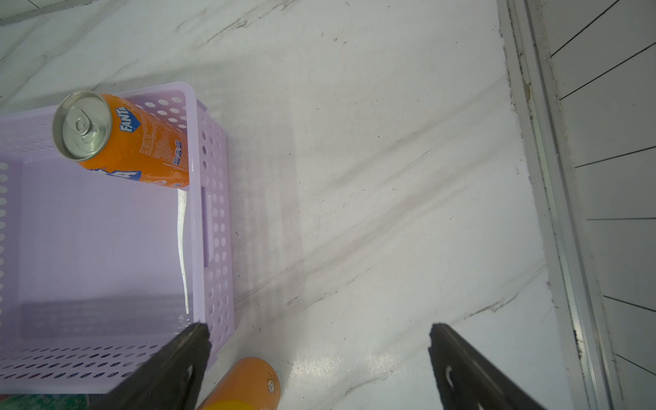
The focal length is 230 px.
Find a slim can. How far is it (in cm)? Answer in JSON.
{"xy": [121, 142], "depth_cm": 19.2}
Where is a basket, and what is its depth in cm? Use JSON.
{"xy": [103, 240], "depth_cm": 30.2}
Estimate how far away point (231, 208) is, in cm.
28.3
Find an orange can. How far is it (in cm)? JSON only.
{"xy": [247, 389], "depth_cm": 20.9}
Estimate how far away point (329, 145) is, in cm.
27.4
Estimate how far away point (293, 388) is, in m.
0.257
